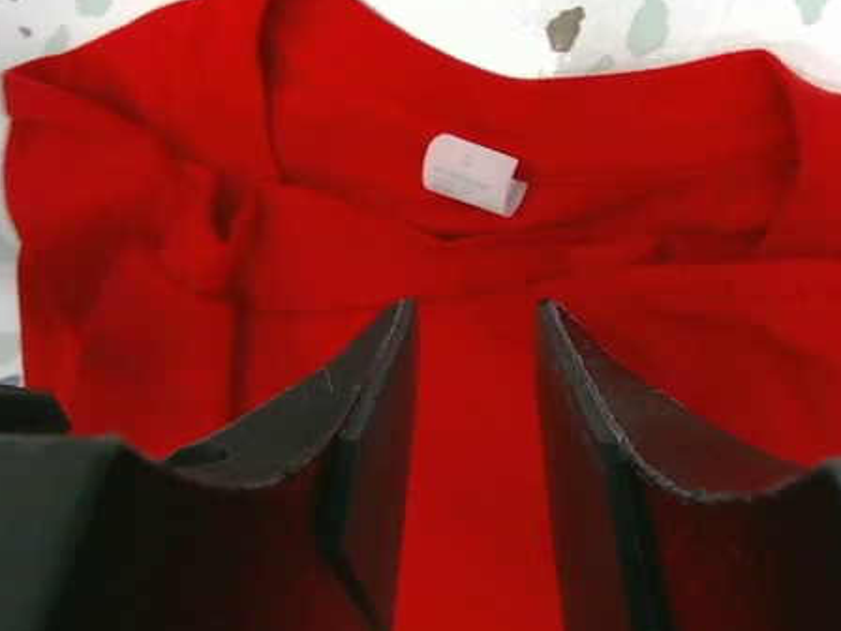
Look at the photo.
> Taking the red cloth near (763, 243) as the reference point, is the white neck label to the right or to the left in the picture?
left
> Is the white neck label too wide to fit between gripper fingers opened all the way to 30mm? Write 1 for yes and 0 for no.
0
